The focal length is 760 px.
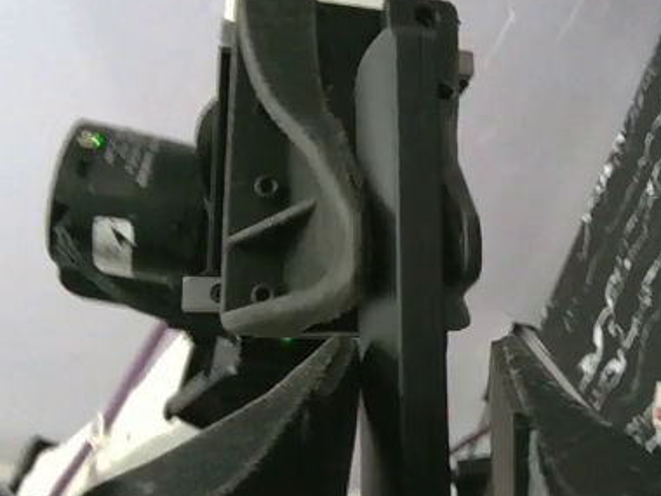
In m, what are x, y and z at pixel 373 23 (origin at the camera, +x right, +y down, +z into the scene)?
(0.014, -0.069, 0.236)

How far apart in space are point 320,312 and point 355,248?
0.090ft

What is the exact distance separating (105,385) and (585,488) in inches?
29.38

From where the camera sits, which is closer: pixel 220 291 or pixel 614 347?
pixel 220 291

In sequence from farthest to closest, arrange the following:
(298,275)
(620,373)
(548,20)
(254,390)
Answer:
(548,20)
(620,373)
(254,390)
(298,275)

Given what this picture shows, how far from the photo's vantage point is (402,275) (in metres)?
0.134

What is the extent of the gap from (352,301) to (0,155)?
2.032 ft

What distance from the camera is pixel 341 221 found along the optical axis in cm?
14.8

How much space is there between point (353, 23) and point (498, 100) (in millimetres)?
512

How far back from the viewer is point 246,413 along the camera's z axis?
105mm

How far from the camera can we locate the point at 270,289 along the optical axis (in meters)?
0.204

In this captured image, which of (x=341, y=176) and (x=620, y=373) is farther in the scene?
(x=620, y=373)

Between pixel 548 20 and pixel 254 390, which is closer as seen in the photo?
pixel 254 390

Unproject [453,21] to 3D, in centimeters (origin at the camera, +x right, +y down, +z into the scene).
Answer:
(3.7, -6.8, 22.6)

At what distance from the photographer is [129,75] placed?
0.686 metres

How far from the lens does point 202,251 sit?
296mm

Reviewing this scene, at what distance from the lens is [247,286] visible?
0.206m

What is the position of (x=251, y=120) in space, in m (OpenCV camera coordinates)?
(-0.021, -0.035, 0.217)

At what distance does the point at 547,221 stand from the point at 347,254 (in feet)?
2.124

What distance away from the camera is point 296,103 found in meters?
0.187

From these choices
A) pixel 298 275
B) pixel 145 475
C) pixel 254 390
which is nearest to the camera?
pixel 145 475

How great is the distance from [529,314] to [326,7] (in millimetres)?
608

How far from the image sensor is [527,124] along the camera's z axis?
721 millimetres
